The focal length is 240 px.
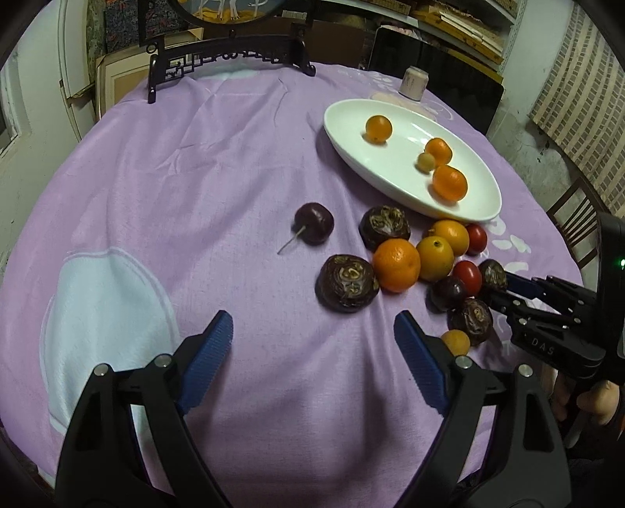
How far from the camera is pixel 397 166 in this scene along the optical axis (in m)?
0.267

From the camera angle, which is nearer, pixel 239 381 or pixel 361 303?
pixel 239 381

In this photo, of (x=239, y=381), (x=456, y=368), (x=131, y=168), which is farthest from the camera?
(x=131, y=168)

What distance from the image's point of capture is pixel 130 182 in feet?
0.620

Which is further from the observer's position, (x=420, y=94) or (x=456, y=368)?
(x=420, y=94)

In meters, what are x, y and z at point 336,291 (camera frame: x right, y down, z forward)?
(0.015, 0.027, 0.146)

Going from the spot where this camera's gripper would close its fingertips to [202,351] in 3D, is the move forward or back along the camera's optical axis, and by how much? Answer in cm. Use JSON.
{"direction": "back", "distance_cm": 5.1}

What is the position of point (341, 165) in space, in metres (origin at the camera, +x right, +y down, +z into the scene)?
(0.031, -0.090, 0.249)

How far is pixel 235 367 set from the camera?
124mm

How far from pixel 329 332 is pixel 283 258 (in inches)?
2.44

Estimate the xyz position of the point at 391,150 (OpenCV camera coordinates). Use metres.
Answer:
(0.105, -0.129, 0.288)

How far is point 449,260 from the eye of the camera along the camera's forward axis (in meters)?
0.166

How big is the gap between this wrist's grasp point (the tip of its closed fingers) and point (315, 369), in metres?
0.038

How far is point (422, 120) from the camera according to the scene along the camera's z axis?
335 millimetres

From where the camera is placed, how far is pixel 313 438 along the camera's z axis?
10.4 cm

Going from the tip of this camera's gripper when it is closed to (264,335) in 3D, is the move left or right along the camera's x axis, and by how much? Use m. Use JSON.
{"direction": "left", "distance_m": 0.029}

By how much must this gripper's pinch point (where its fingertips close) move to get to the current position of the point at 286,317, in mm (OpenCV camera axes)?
(-16, 9, 18)

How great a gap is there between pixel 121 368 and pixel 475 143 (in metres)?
0.647

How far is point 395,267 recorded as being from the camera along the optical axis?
6.20 inches

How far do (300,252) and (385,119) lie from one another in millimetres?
217

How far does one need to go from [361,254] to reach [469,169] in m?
0.266

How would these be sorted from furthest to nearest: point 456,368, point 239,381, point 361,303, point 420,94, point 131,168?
point 420,94
point 131,168
point 361,303
point 239,381
point 456,368

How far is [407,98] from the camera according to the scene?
0.510 meters

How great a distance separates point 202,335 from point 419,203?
190 mm

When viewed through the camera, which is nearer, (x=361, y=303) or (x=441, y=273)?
(x=361, y=303)

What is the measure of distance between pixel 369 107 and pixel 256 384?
1.245ft

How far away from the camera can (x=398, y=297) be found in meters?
0.172
